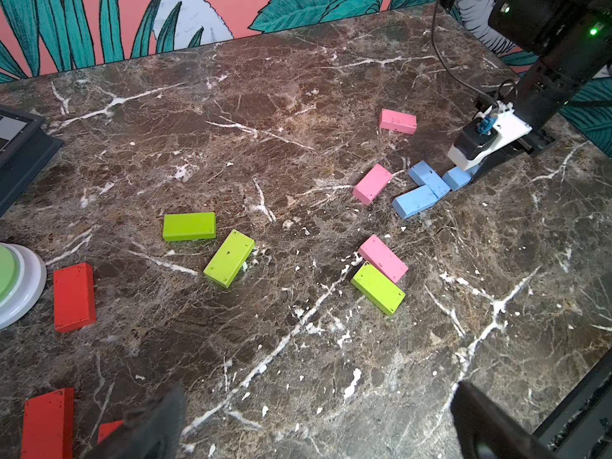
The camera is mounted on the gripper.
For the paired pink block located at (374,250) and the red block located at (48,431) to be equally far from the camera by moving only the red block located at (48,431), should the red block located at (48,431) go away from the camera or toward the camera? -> Away from the camera.
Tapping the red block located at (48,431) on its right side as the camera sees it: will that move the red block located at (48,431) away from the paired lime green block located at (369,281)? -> Yes.
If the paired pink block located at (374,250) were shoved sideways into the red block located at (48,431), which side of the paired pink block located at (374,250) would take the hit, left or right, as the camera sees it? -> Left.
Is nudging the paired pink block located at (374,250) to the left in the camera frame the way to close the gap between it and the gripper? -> Yes.
